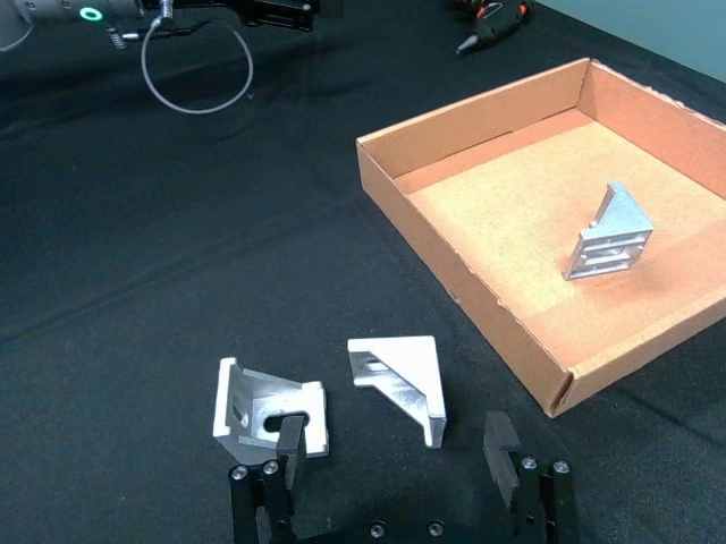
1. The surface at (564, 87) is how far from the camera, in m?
0.347 m
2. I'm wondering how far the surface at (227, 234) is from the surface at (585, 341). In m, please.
0.229 m
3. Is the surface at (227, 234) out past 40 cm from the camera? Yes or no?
No
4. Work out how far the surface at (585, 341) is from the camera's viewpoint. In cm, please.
23.0 cm
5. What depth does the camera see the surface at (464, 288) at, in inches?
9.2 in
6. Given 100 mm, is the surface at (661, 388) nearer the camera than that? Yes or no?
No
